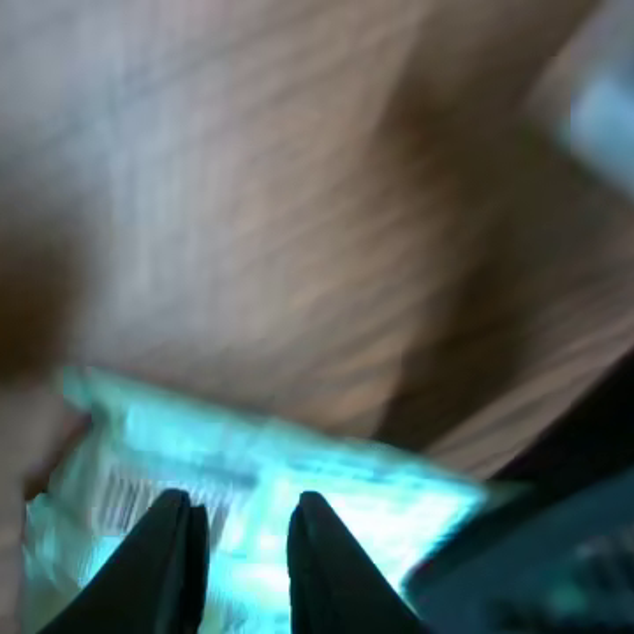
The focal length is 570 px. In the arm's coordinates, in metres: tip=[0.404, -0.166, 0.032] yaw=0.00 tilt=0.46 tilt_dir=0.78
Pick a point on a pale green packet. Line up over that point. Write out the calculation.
Pale green packet: pixel (168, 441)
Where the gripper would land: (203, 486)
Offset right in the image: about -0.006 m
Offset up in the image: about 0.009 m
Image right, in the arm's axes = (cos(yaw), sin(yaw)) = (cos(0.00), sin(0.00)) = (1.000, 0.000)
Image up, in the arm's axes = (-sin(yaw), cos(yaw)) = (0.000, 1.000)
Move = offset right * image right + offset up * image up = -0.006 * (1.000, 0.000) + 0.009 * (0.000, 1.000) = (-0.006, 0.009) m
New position = tip + move = (0.404, -0.166) + (-0.006, 0.009) = (0.398, -0.157) m
Distance to move = sqrt((-0.006)^2 + 0.009^2) = 0.011 m
Already lined up (within 0.02 m)? 0.011 < 0.02, so yes
